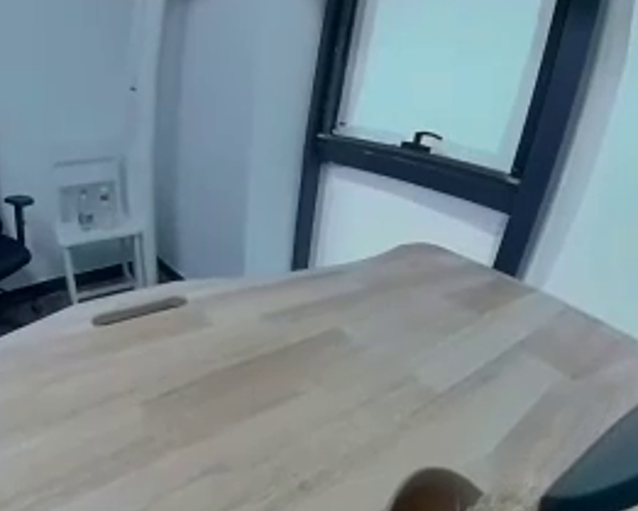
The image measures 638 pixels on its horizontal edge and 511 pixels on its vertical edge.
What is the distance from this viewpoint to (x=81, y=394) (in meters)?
0.286

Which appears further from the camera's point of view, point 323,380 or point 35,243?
point 35,243

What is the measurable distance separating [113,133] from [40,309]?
3.342 feet

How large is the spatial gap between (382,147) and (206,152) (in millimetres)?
827

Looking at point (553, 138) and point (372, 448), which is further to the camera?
point (553, 138)

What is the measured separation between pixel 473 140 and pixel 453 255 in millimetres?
513

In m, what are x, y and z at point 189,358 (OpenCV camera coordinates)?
(-0.132, 0.097, 0.353)

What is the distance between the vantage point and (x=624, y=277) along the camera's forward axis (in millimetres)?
819

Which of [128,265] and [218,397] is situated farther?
[128,265]

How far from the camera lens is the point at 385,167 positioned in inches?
53.52

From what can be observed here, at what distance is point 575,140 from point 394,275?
72.3 cm

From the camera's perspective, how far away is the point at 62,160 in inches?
73.32

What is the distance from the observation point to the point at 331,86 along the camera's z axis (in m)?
1.505

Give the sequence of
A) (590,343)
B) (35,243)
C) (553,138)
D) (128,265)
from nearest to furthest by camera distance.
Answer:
(590,343) < (553,138) < (35,243) < (128,265)

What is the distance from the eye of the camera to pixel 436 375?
0.363 meters

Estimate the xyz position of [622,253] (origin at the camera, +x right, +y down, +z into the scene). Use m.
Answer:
(0.808, -0.058, 0.826)

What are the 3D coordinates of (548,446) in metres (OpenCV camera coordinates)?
(0.213, 0.166, 0.266)

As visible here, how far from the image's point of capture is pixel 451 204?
3.909 feet

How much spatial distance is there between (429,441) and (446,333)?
8.40 inches

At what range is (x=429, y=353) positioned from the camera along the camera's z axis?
408 millimetres

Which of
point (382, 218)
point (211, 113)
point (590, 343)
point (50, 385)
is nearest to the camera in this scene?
point (50, 385)

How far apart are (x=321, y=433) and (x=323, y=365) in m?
0.100

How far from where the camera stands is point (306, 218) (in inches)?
66.23
